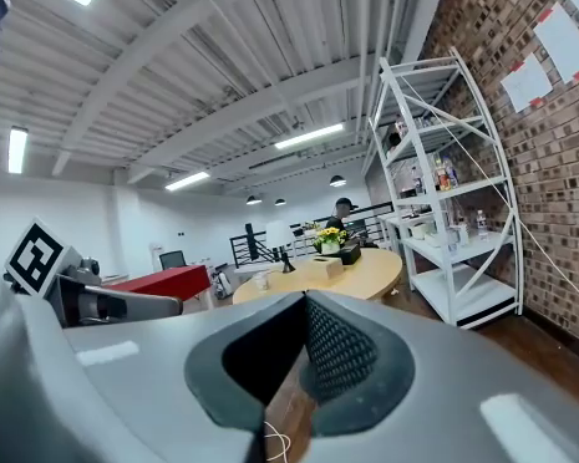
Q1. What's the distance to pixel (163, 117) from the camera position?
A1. 212.7 cm.

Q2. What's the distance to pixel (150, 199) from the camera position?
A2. 381.7 cm.

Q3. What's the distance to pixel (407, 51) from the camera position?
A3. 111.5 cm.

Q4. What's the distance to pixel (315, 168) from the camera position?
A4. 421.8 cm.

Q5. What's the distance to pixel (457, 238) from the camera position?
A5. 90.5 cm.

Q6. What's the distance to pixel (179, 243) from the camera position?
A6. 439.6 cm.

